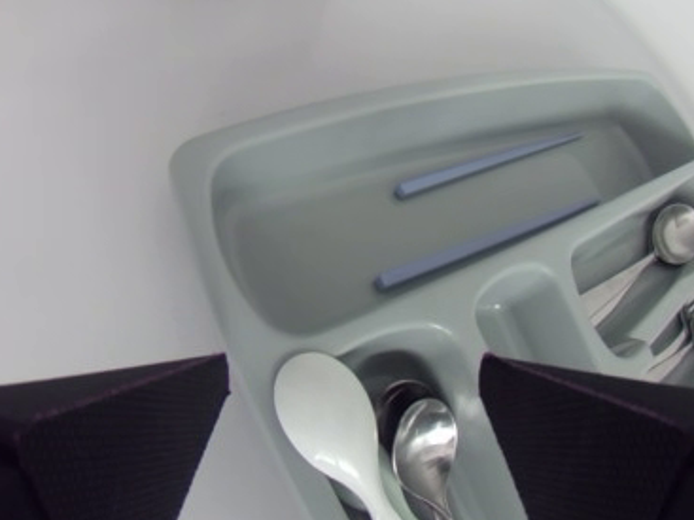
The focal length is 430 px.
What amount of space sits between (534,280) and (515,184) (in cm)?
9.5

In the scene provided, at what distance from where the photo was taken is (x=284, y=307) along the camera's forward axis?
0.544ft

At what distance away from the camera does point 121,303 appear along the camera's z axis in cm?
14.9

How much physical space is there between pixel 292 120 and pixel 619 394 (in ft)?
0.463

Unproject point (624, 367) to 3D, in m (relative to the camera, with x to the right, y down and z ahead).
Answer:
(0.113, 0.044, 0.145)

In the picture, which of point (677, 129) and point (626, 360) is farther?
point (677, 129)

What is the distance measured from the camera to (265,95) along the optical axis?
0.685 ft

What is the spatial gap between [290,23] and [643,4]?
0.576 metres

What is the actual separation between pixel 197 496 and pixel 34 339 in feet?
0.281

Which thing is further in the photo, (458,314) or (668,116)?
(668,116)

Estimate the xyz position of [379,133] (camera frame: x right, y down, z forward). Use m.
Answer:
(0.014, -0.056, 0.183)

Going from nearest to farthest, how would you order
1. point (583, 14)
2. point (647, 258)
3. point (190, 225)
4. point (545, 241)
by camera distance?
point (190, 225), point (545, 241), point (647, 258), point (583, 14)

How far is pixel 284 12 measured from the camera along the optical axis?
9.54 inches

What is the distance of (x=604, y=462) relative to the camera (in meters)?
0.061

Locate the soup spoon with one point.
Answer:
[335, 445]

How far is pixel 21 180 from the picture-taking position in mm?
153

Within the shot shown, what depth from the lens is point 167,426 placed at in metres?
0.081

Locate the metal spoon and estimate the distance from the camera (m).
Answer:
(428,445), 0.137 m

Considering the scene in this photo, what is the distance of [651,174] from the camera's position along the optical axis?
0.278 m
